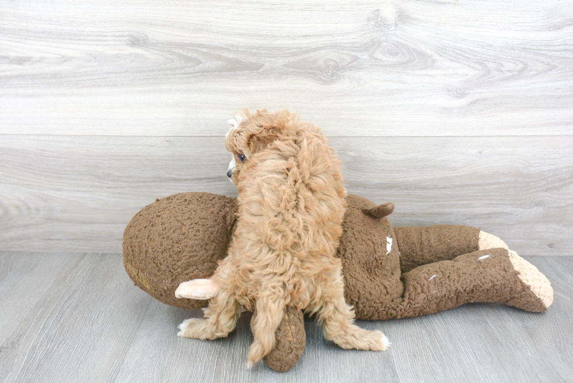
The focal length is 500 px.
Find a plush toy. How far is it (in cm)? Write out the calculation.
Pixel: (363, 256)
Endpoints: (123, 248), (547, 280)
Size in the image = √((547 − 123)² + (280 − 248)²) = 425 px
Physical size ≈ 57.6 cm
Depth = focal length × physical size / size in the image = 500 × 57.6 / 425 = 67.8 cm
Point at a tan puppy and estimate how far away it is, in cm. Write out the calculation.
Pixel: (282, 235)
Endpoints: (273, 346), (280, 111)
Size in the image = √((280 − 273)² + (346 − 111)²) = 235 px
Physical size ≈ 28.1 cm
Depth = focal length × physical size / size in the image = 500 × 28.1 / 235 = 59.8 cm
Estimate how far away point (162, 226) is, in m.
0.665
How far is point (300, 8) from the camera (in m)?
0.752
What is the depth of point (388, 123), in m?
0.790
